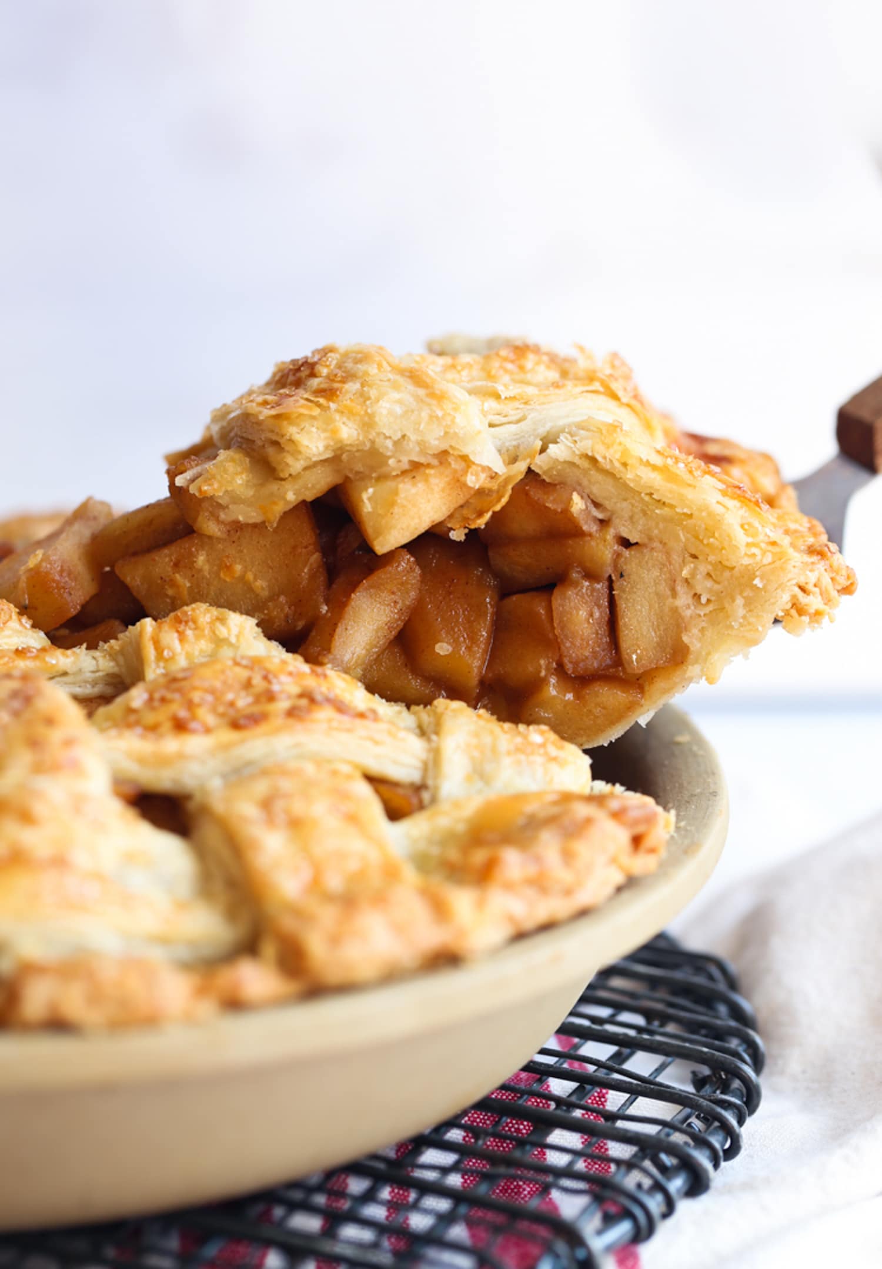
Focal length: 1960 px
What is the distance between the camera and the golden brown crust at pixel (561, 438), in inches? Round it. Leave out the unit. 13
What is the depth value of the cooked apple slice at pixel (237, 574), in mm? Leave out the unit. 329
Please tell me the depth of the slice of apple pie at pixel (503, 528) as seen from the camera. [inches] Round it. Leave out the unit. 13
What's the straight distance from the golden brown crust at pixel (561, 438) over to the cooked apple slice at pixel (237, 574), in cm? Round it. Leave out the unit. 6
